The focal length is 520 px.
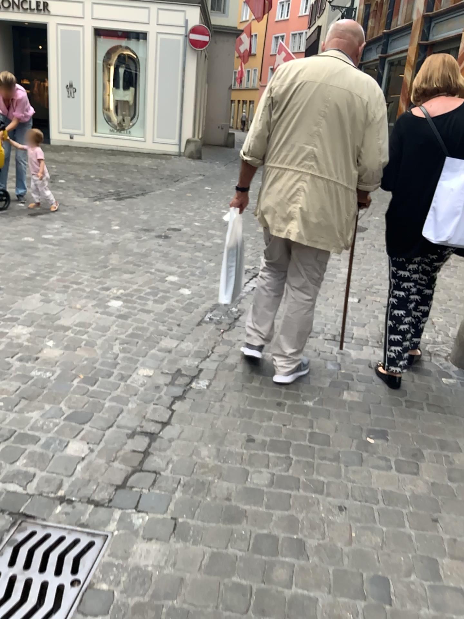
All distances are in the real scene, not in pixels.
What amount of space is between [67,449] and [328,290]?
2.14 m

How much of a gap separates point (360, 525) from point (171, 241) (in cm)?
363

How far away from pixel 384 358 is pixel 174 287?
5.84ft

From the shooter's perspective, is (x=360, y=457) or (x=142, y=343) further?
(x=142, y=343)

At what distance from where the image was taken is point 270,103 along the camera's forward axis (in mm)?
2189

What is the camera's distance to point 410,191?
7.58 feet

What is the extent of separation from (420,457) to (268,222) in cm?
117

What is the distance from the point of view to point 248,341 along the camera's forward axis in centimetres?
286

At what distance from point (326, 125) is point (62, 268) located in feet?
8.29

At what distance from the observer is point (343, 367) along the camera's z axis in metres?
2.79

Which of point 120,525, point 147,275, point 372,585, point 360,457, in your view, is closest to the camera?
point 372,585

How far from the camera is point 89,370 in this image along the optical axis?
2.57 metres

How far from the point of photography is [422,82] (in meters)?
2.34

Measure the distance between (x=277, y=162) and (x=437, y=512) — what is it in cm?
149

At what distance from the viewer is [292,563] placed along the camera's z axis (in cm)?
155

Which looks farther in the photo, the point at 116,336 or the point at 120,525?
the point at 116,336

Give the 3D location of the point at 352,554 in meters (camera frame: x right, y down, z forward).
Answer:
(0.37, 0.77, 1.59)

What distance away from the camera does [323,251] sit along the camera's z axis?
2363 mm

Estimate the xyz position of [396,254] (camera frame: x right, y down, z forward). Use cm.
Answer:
(78, -23, 244)

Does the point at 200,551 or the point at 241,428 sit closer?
the point at 200,551

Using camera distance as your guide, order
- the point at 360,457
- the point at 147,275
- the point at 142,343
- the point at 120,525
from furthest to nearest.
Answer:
1. the point at 147,275
2. the point at 142,343
3. the point at 360,457
4. the point at 120,525

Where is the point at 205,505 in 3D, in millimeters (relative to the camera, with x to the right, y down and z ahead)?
(-88, 695, 1772)

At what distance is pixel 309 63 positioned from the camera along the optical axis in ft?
6.98
